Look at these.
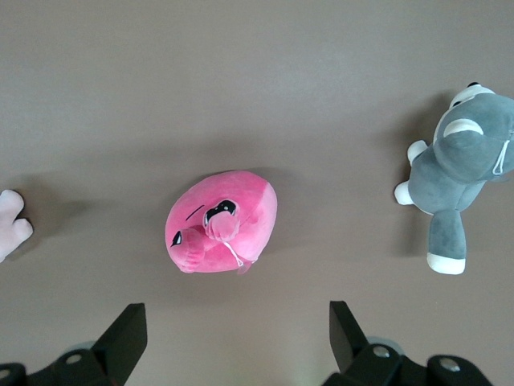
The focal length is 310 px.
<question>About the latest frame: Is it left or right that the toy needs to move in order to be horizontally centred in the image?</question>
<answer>Left.</answer>
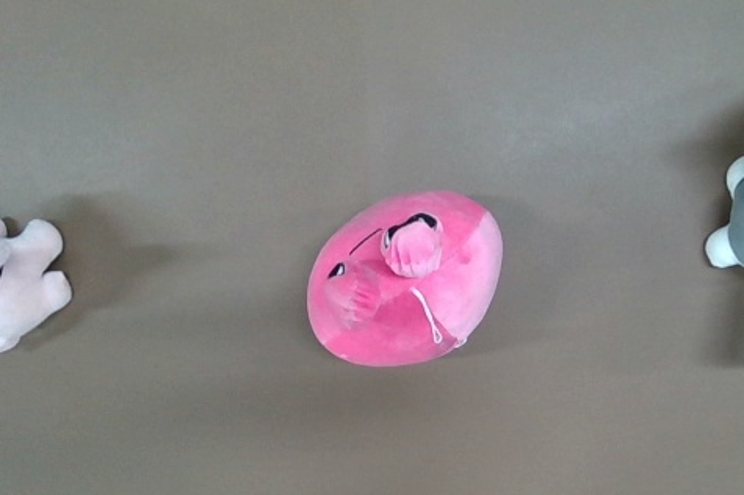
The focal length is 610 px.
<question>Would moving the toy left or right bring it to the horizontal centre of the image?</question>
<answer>Right.</answer>
